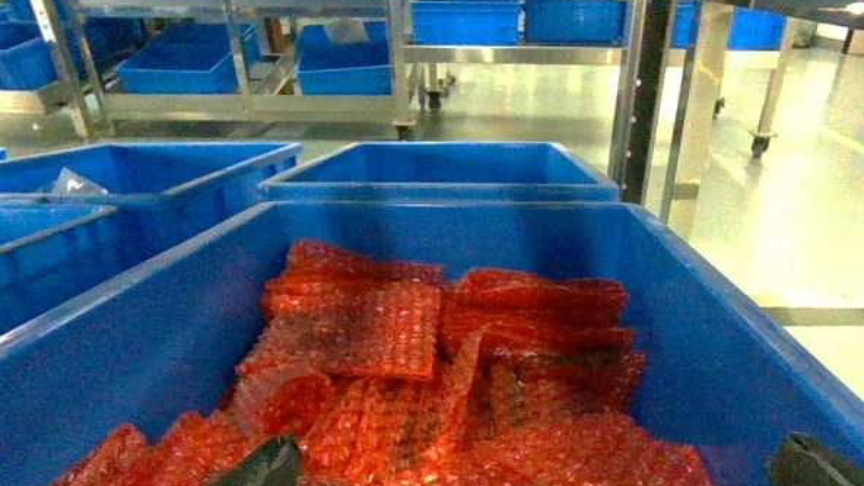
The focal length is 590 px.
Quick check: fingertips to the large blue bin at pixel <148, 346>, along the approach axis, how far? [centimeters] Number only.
20.4

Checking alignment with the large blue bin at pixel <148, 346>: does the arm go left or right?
left

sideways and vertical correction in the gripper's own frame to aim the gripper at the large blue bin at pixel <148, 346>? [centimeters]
left: 20.2, down: 11.3

